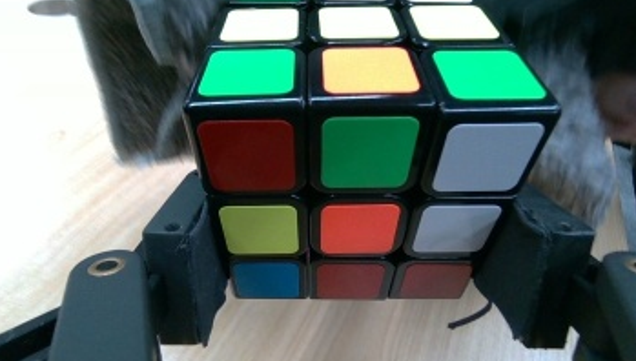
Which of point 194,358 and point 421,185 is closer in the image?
point 421,185

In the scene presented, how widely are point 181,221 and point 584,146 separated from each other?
131 mm

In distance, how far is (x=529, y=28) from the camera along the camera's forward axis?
4.74 inches

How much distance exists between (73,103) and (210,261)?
256 mm

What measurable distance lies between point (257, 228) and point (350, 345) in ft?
0.389

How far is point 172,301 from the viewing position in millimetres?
73

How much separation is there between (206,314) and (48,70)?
311 mm

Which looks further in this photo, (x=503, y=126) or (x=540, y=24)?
(x=540, y=24)

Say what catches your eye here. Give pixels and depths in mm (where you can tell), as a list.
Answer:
- fluffy grey cloth (133, 66)
- scrambled puzzle cube (361, 139): 68 mm

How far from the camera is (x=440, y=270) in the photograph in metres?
0.092

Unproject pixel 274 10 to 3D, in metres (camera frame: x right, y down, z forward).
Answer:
(-0.009, -0.036, 0.083)

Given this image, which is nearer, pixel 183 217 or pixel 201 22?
pixel 183 217

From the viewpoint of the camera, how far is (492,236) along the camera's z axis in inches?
3.31

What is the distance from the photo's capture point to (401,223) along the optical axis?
0.271 feet

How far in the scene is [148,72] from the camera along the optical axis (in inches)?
4.81

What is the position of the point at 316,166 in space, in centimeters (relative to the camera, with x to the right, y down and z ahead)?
(0.0, -0.2, 7.2)

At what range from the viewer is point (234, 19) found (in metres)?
0.081

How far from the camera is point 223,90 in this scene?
0.065 meters
